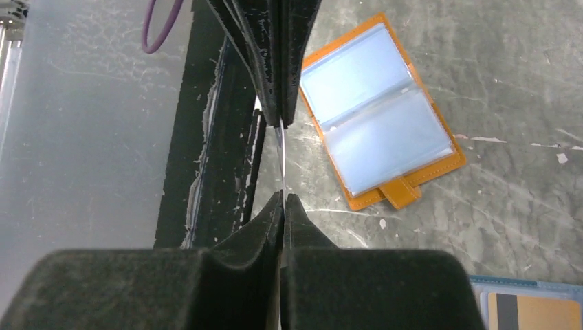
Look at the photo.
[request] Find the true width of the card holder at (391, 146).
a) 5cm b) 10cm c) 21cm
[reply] b
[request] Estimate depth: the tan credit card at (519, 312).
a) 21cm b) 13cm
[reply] a
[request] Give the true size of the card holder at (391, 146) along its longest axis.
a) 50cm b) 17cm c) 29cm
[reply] b
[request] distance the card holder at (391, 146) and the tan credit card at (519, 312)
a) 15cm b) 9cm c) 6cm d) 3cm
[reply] a
